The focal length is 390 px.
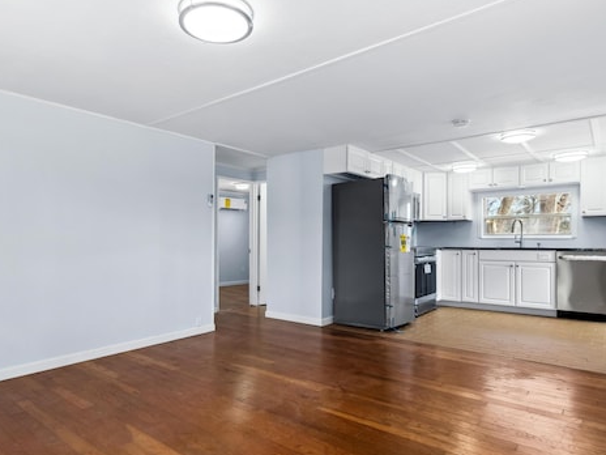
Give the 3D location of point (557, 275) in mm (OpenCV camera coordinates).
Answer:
(3702, 701, 5776)

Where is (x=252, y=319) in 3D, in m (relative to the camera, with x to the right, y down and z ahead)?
(-0.72, 1.32, 5.56)

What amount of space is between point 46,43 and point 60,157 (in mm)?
1351

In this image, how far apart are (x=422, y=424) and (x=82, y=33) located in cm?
310

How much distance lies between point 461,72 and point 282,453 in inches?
108

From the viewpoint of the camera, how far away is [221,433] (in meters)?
2.25

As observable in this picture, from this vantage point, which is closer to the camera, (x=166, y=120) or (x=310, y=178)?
(x=166, y=120)

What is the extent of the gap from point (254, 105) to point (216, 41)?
1.34 metres

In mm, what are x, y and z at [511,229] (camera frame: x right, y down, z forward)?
(3608, 40, 6867)

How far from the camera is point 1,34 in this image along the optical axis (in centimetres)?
232

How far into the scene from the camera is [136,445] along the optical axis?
2119 millimetres

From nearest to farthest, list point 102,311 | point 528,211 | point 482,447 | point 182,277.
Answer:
point 482,447 → point 102,311 → point 182,277 → point 528,211

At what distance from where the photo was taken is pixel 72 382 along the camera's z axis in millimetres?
3047

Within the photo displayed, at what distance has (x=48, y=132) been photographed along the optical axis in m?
3.45

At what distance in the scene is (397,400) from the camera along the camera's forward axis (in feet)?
9.03

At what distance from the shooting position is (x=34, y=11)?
82.1 inches

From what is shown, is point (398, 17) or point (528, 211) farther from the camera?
point (528, 211)

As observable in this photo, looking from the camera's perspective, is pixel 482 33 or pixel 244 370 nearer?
pixel 482 33

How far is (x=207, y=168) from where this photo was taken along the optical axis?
15.9 ft

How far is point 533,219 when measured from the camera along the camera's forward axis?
6677 millimetres

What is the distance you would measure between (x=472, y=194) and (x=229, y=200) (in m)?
5.38

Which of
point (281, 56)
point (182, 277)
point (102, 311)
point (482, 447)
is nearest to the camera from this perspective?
point (482, 447)

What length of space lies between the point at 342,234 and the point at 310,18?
3355 mm
